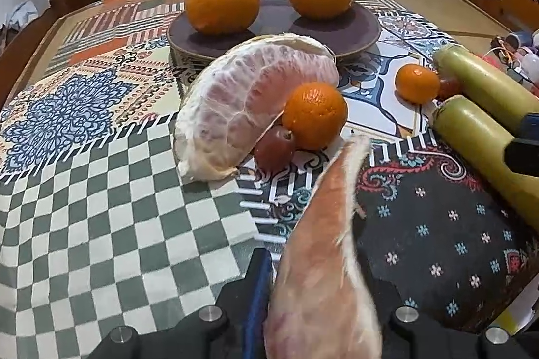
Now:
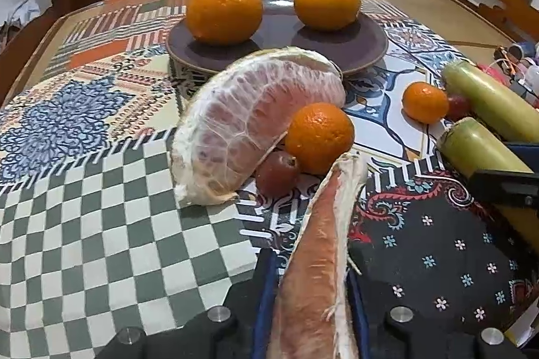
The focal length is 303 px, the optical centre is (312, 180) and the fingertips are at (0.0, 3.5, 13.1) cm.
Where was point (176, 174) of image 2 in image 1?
[179, 152]
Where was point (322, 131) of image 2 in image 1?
[316, 107]
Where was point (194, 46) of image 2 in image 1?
[193, 37]
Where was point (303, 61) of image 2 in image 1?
[298, 45]
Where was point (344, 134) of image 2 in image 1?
[337, 109]
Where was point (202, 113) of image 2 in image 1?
[203, 93]
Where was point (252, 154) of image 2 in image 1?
[251, 131]
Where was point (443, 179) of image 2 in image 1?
[436, 154]
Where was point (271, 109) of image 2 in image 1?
[268, 89]
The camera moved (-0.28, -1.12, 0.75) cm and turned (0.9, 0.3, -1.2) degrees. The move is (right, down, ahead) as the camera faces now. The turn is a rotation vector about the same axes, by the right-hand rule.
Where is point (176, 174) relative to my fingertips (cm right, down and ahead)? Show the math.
Same point in image 1: (179, 152)
Lens distortion: too large to triangulate
Estimated depth ≈ 13.6 cm
Right of the camera ≈ -6.6 cm
Down from the camera ≈ -0.3 cm
From the fingertips = (right, down, depth) - fingertips = (-6.6, -0.3, 13.6) - (0.0, 3.5, 13.1) = (-6.6, -3.8, 0.5) cm
Would closing now pinch that exact spot? no
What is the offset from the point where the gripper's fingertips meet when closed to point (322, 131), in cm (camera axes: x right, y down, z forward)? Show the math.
Same point in image 1: (316, 107)
Lens distortion: small
Corrected for the turn = (316, 107) rotated by (-0.9, -0.3, 1.2) degrees = (316, 112)
Shift in y = 112 - 131 = -19 px
Pixels from centre = 112 - 180 = -68 px
Depth = (focal length * move down - pixels from centre * move ahead) / shift = (303 * (-1.12) - (-68) * 0.75) / (-19) = (-339.36 - (-51)) / (-19) = -288.36 / (-19) = 15.2 cm
Right of the camera = (x - centre x) * depth / focal length = (322 - 312) * 15.2 / 303 = 0.5 cm
Down from the camera = (y - centre y) * depth / focal length = (131 - 180) * 15.2 / 303 = -2.5 cm
From the fingertips = (right, down, depth) - fingertips = (0.5, -2.5, 15.2) - (0.0, 3.5, 13.1) = (0.5, -6.0, 2.1) cm
Would closing now pinch that exact spot? no
